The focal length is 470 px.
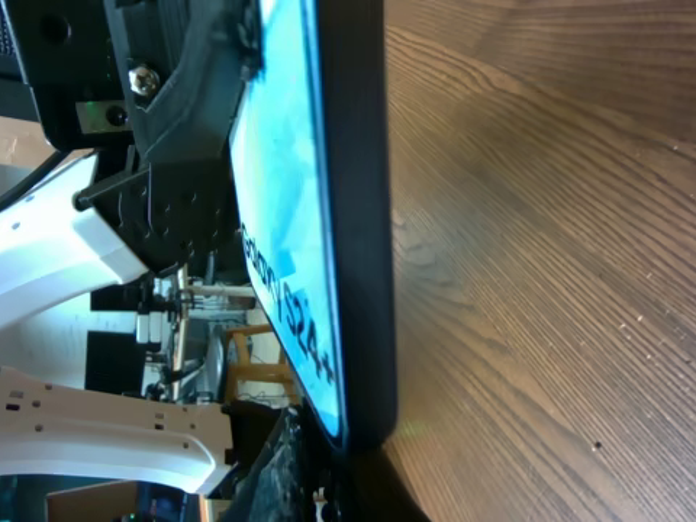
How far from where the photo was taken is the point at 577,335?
28.0 centimetres

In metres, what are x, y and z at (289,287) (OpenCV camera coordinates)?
(-0.009, 0.004, 0.072)

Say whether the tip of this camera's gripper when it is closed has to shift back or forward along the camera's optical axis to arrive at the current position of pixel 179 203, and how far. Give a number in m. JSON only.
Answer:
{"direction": "forward", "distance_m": 0.124}

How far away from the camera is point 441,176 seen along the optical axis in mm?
415

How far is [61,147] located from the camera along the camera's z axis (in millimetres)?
133

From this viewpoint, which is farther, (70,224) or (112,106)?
(70,224)

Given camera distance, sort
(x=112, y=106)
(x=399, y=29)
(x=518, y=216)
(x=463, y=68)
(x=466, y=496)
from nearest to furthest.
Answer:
(x=112, y=106) < (x=518, y=216) < (x=466, y=496) < (x=463, y=68) < (x=399, y=29)

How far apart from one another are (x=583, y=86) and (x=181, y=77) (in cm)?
27.7

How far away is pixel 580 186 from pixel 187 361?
7.011 ft

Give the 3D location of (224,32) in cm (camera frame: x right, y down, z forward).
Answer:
(-1.7, -3.0, 6.2)

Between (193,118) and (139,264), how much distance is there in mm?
169

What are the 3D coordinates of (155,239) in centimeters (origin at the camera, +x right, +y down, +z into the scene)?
(-9.5, -1.0, 23.1)

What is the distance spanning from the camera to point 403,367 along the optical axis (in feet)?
1.492

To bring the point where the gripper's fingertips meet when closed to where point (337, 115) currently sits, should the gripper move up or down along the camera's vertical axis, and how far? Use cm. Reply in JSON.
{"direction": "up", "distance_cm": 4.8}

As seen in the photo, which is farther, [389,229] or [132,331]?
[132,331]

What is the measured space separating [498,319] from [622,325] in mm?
96

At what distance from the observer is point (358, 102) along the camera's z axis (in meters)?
0.044

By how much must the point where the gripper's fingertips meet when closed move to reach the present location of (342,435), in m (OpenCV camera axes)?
(0.001, -0.013, -0.036)

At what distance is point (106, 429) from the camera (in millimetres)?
350

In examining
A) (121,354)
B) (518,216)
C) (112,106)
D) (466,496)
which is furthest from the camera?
(121,354)

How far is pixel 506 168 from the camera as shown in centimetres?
34.2

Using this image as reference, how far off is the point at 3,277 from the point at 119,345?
8.034 ft

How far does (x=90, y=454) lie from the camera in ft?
1.129

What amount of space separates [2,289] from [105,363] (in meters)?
2.497

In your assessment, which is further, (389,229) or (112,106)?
(112,106)

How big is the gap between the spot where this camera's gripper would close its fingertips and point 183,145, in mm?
73

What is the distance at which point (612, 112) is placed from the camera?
26.7 cm
